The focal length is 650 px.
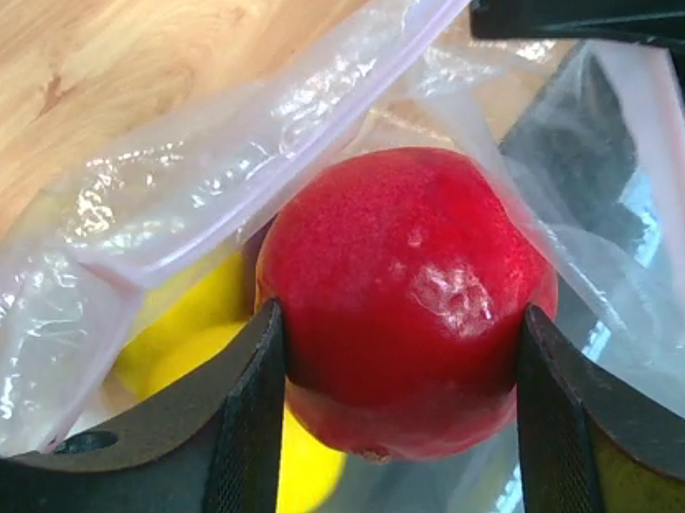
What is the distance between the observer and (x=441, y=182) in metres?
0.138

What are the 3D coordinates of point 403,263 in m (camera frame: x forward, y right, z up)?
(0.129, 0.012, -0.001)

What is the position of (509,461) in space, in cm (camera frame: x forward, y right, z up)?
(37.9, 9.9, -12.2)

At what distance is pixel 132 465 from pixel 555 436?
2.35 inches

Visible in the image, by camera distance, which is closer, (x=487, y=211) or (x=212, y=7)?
(x=487, y=211)

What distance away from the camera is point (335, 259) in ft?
0.440

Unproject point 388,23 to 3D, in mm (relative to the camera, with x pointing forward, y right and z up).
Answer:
(136, 10, 50)

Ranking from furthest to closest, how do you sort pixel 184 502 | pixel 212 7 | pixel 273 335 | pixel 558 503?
pixel 212 7, pixel 273 335, pixel 558 503, pixel 184 502

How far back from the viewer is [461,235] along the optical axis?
0.131 m

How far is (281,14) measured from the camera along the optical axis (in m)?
0.386

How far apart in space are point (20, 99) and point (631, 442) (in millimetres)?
347

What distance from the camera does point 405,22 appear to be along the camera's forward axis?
0.440ft

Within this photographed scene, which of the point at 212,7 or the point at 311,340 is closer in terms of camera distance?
the point at 311,340

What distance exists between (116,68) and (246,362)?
29.3 centimetres

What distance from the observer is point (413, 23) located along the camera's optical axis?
13.4 cm

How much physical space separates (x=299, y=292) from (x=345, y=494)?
0.246m

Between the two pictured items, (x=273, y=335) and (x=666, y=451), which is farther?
(x=273, y=335)

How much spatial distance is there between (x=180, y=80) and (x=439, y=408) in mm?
286

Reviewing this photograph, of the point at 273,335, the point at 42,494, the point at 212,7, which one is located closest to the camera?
the point at 42,494

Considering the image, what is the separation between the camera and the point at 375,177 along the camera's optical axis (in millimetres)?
141

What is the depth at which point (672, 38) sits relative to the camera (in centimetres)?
13.4

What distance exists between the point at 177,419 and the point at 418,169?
0.259ft

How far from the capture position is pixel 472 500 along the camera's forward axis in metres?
0.369
